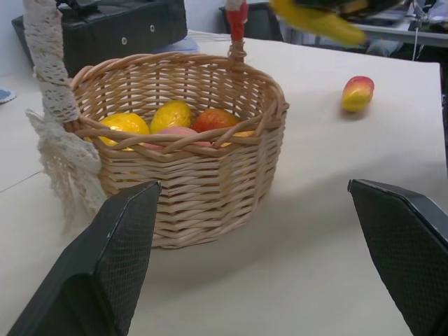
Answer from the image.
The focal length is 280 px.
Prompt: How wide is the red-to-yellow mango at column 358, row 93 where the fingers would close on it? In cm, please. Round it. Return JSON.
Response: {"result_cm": 4}

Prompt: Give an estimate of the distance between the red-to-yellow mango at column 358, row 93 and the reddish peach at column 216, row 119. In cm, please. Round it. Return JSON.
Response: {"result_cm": 25}

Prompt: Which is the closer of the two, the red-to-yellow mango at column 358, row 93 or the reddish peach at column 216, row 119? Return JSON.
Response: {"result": "reddish peach"}

